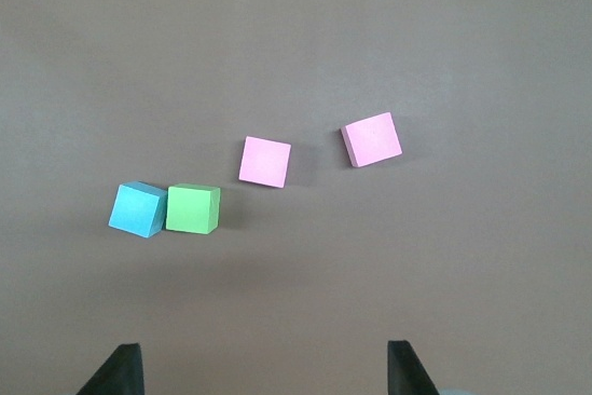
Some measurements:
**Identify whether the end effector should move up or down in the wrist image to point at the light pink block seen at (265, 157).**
up

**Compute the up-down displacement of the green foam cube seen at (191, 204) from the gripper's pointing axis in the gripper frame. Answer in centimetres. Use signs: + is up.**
0.1

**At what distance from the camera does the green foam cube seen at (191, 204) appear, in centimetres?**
56.9

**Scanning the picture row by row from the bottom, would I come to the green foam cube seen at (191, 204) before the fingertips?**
no

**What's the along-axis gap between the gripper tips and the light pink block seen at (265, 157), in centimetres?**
41.3

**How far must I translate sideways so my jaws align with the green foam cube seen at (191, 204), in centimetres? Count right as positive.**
-12.4

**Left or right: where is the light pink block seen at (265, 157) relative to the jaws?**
left

